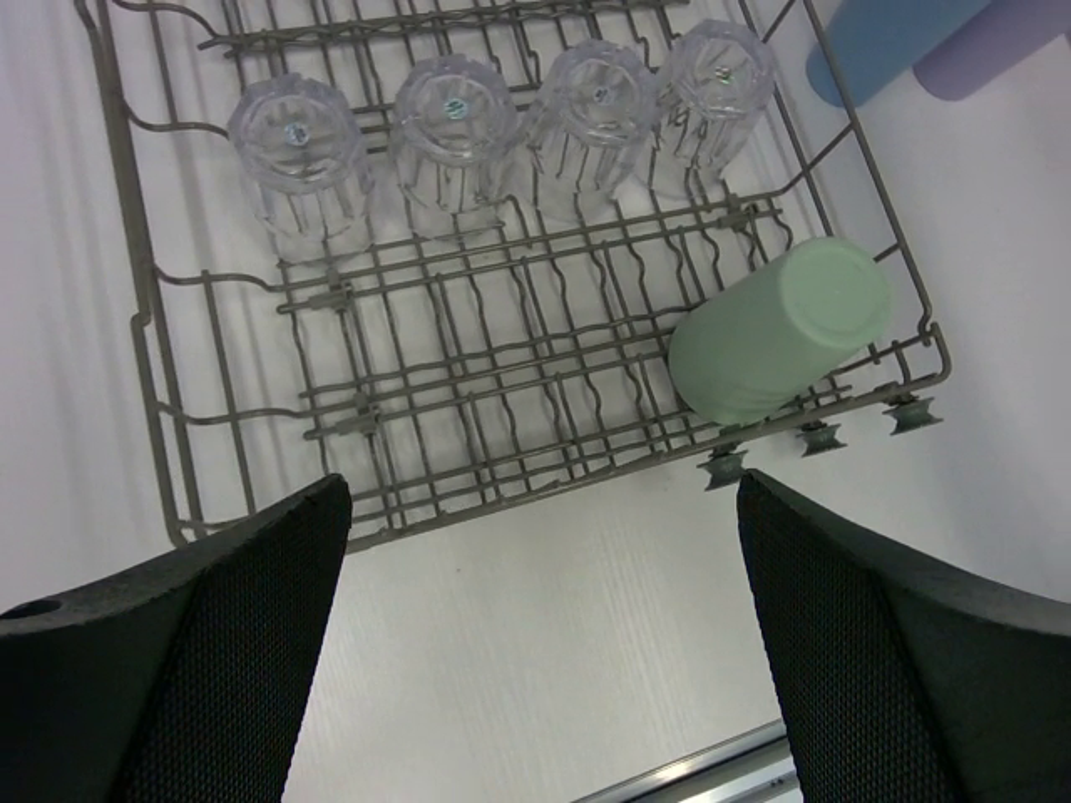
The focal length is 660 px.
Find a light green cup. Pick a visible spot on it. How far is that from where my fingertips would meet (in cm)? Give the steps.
Where the fingertips would meet: at (538, 486), depth ≈ 14.9 cm
Light green cup: at (748, 350), depth ≈ 35.4 cm
Forward = object depth − fingertip depth = 35.4 − 14.9 = 20.5 cm
Right of the fingertips ≈ 11.1 cm
Down from the fingertips ≈ -4.8 cm
Straight-line distance = √(forward² + right² + down²) = √(20.5² + 11.1² + (-4.8)²) = 23.8 cm
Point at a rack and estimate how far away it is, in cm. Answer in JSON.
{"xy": [477, 377], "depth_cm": 42.1}
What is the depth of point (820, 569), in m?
0.10
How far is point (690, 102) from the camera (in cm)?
39.2
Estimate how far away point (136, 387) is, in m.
0.39
